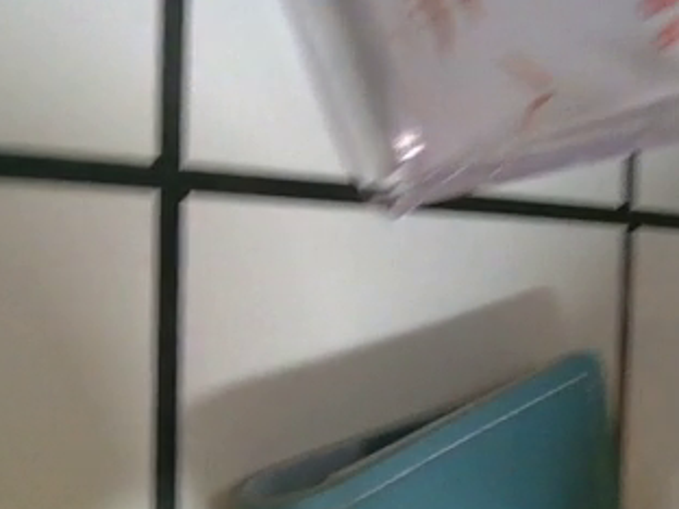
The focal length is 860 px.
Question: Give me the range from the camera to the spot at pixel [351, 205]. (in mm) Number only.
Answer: 129

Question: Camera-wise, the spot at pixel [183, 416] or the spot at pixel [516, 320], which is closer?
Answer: spot at pixel [183, 416]

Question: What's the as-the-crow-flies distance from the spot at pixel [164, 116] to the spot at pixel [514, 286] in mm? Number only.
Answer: 71

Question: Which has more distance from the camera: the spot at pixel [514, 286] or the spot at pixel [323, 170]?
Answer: spot at pixel [514, 286]

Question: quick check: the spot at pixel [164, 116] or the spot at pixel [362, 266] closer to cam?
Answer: spot at pixel [164, 116]

